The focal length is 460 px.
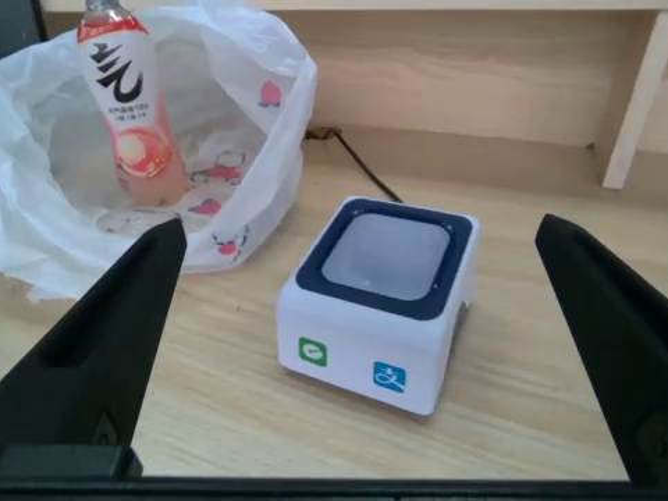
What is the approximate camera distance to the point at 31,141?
1.391 ft

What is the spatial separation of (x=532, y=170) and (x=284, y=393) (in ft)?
1.20

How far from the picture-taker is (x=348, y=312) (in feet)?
0.82

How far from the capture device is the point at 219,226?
347mm

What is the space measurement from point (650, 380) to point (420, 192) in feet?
1.31

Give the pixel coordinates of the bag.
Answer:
[249,125]

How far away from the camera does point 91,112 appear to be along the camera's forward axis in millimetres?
505

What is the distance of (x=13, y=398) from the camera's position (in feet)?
0.22

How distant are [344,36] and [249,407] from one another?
0.48m

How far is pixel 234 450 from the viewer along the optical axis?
0.828ft

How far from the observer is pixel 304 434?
25.8 centimetres

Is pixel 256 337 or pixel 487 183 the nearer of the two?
pixel 256 337

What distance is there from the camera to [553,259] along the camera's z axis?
0.12 meters

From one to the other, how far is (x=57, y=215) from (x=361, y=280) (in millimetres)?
290

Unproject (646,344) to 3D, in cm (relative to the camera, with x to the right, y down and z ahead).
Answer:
(5.6, 1.7, 8.1)

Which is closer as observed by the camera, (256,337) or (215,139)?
(256,337)

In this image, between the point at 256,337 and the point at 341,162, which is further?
the point at 341,162

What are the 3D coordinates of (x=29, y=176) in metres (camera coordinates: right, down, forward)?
(-0.275, -0.067, 0.403)

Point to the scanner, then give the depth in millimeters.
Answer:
(380, 299), 253 millimeters
